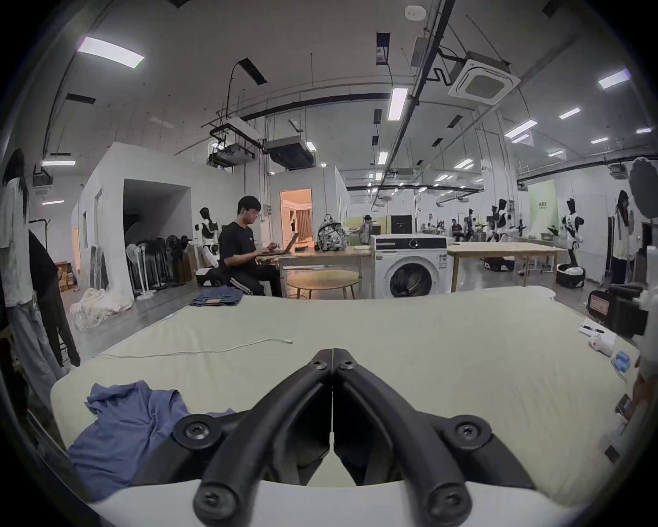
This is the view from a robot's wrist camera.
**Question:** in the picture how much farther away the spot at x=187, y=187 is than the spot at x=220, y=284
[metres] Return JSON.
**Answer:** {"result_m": 0.53}

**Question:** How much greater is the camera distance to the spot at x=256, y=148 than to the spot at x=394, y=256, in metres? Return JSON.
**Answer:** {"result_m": 4.02}

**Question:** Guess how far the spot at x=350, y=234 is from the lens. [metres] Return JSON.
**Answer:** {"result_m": 6.43}

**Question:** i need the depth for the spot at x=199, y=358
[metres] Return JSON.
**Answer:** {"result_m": 0.46}

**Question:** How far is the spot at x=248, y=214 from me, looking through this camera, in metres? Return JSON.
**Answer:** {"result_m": 1.65}

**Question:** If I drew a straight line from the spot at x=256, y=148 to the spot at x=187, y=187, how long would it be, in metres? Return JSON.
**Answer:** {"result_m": 2.71}

